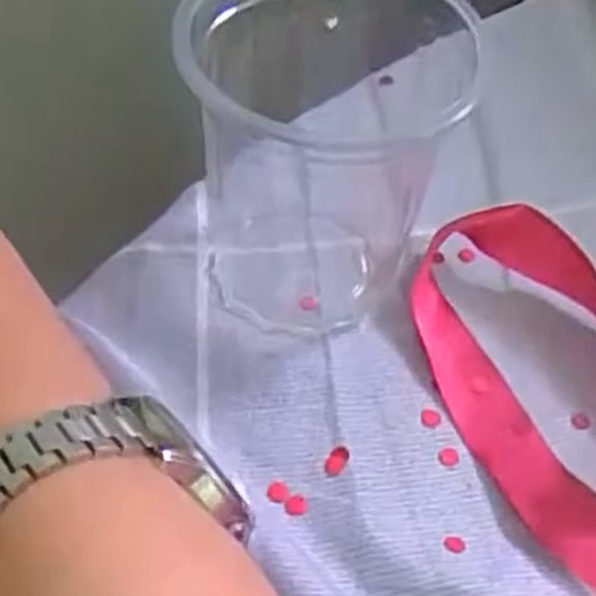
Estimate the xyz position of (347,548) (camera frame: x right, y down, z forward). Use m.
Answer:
(0.012, 0.060, 0.204)

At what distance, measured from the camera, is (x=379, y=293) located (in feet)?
0.855

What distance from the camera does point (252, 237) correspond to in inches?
10.56

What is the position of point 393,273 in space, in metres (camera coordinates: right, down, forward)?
(0.028, -0.007, 0.264)

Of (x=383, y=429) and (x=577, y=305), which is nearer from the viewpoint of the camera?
(x=383, y=429)

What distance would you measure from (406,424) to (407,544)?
36 mm

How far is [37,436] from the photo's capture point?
0.136m

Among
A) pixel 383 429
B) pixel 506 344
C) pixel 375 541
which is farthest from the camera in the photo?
pixel 506 344

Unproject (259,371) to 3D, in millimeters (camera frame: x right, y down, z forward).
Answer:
(-10, 20, 238)

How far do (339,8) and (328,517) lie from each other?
0.413 ft

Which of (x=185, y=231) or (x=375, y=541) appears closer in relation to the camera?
(x=375, y=541)

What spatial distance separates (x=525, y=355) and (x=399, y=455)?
2.08 inches

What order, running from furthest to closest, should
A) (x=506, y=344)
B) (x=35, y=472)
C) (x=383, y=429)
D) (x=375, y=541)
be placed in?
(x=506, y=344) → (x=383, y=429) → (x=375, y=541) → (x=35, y=472)

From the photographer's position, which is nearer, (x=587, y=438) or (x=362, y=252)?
(x=587, y=438)

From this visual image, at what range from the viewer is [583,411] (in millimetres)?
240

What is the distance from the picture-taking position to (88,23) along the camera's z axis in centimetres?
32.2

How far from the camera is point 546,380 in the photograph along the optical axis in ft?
0.810

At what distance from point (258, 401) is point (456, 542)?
2.46 inches

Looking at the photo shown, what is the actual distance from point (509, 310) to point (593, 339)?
0.083 feet

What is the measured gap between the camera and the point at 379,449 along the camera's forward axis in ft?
0.742

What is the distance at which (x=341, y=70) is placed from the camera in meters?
0.251

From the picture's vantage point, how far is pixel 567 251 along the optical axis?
0.257 metres

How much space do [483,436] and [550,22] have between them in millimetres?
193
